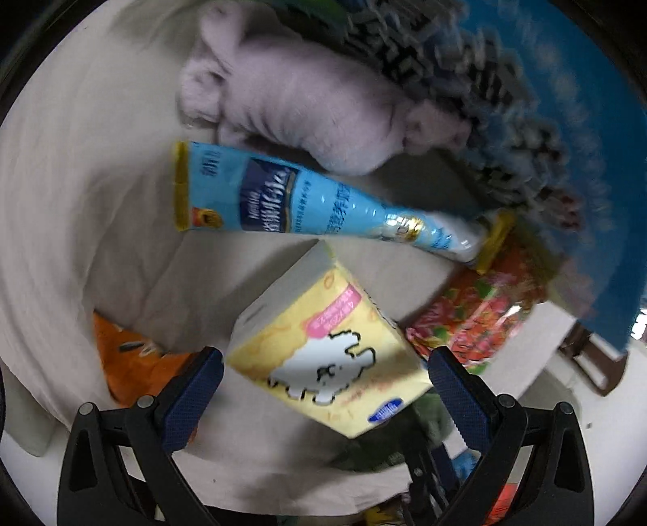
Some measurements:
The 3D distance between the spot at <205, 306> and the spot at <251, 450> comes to 12 centimetres.
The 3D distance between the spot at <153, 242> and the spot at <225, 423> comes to 12 centimetres.
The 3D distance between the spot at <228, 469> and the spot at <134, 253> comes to 20 centimetres.
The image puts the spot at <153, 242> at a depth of 11 centimetres.
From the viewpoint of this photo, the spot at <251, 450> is 15 centimetres away.
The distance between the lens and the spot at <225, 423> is 14 centimetres.
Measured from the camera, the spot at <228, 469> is 16 centimetres away.
